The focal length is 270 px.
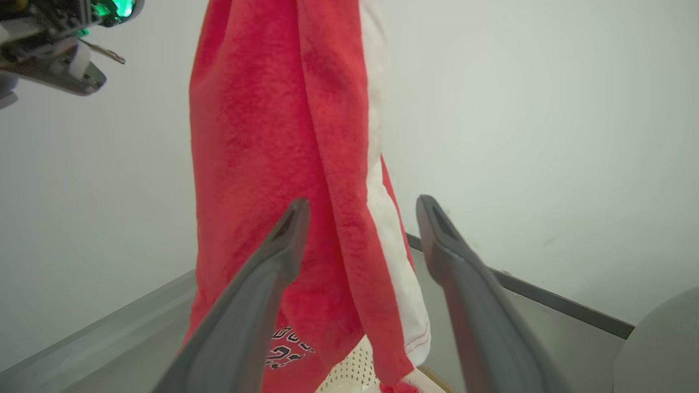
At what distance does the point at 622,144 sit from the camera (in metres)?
0.511

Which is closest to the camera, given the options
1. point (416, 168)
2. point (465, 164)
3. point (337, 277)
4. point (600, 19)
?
point (337, 277)

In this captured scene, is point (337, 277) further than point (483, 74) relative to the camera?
No

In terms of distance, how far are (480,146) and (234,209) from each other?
705mm

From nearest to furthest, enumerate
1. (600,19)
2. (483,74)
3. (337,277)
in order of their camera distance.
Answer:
(337,277)
(600,19)
(483,74)

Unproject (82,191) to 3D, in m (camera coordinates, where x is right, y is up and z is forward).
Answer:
(-0.510, 0.048, 0.490)

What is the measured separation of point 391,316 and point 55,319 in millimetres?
750

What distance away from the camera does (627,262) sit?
0.569m

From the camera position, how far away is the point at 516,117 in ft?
2.029

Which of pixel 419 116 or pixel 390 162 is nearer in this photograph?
pixel 419 116

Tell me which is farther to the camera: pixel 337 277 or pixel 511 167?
pixel 511 167

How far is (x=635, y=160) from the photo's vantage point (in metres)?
0.506

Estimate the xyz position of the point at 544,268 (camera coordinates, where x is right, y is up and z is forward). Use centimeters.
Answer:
(50.2, -13.5, 69.2)

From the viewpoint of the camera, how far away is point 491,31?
1.947 ft

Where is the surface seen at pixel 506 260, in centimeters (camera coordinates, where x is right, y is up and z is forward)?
(43.4, -12.1, 75.1)

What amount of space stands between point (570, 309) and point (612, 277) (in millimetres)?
138

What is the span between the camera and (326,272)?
13.9 cm

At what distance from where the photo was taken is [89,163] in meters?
0.484

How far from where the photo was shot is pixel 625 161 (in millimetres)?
517

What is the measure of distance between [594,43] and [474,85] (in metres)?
0.234

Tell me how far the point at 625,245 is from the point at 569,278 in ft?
0.466

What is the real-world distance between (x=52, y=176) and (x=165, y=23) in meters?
0.357

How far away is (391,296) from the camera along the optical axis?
0.405ft
